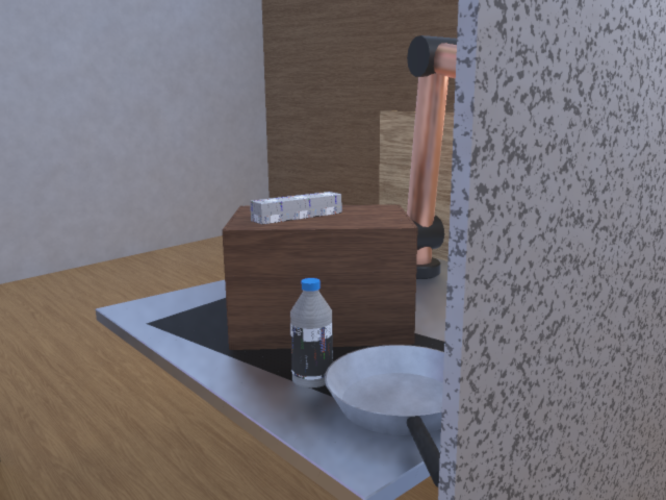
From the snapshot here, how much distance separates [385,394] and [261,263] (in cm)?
33.6

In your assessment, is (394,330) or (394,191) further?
(394,191)

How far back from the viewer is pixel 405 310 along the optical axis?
111.1 cm

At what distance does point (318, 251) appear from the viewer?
1.077m

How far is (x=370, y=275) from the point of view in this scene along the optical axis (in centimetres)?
109.1

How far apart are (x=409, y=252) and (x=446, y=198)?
64.7 centimetres

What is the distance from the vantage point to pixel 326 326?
0.951m

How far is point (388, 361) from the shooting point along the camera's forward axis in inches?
39.64

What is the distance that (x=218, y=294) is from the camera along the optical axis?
1448mm

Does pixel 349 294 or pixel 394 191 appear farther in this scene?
pixel 394 191

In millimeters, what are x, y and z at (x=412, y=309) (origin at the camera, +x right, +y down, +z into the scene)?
(154, 116, 1110)

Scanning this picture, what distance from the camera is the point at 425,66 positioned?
1.373 m

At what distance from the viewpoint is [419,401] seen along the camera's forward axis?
2.967 feet

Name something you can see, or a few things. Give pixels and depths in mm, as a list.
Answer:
- box [295,207]: 1148 mm
- bottle [310,336]: 944 mm
- pan [392,393]: 933 mm

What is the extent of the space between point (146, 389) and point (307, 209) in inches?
61.50

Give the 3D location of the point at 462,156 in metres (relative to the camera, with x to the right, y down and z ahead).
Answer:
(0.110, -0.079, 0.486)

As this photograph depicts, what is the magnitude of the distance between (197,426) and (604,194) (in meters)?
1.807

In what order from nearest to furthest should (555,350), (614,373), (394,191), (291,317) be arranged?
(555,350), (614,373), (291,317), (394,191)
